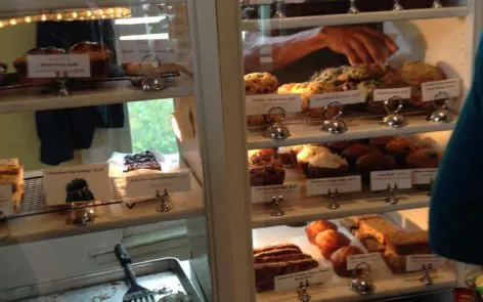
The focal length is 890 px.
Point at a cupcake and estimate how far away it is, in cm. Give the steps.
Location: (326, 166)
Edge pixels: (307, 167), (348, 165)
Size in the image = √((348 - 307)² + (167 - 165)²) = 41 px
Physical size ≈ 6.8 cm
Distance = focal length · physical size / size in the image = 890 · 6.8 / 41 = 147.6 cm
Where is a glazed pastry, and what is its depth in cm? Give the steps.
Location: (24, 65)
Edge pixels: (18, 78), (55, 47)
Size in the image = √((55 - 18)² + (78 - 47)²) = 48 px
Physical size ≈ 7.0 cm
Distance = focal length · physical size / size in the image = 890 · 7.0 / 48 = 129.8 cm
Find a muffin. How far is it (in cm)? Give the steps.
Location: (259, 88)
Edge pixels: (255, 125), (262, 73)
Size in the image = √((262 - 255)² + (125 - 73)²) = 52 px
Physical size ≈ 8.4 cm
Distance = focal length · physical size / size in the image = 890 · 8.4 / 52 = 143.8 cm
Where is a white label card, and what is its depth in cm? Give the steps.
Location: (77, 184)
Edge pixels: (44, 186), (110, 181)
Size in the image = √((110 - 44)² + (186 - 181)²) = 66 px
Physical size ≈ 9.8 cm
Distance = focal length · physical size / size in the image = 890 · 9.8 / 66 = 132.2 cm
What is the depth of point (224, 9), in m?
1.303
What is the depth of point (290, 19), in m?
1.384
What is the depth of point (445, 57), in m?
1.520
